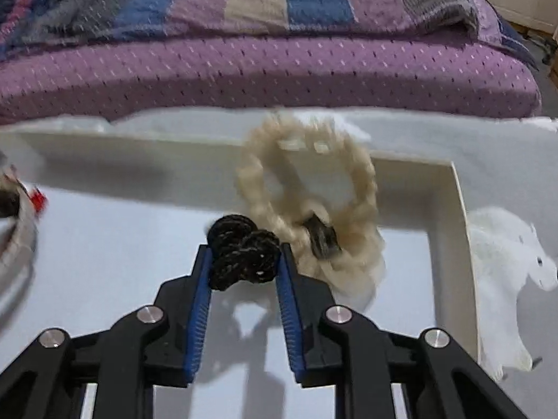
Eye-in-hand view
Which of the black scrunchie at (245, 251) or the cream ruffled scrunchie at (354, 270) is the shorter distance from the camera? the black scrunchie
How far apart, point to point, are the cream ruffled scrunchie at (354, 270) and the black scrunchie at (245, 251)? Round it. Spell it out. six centimetres
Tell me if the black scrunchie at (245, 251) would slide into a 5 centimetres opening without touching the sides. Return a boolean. true
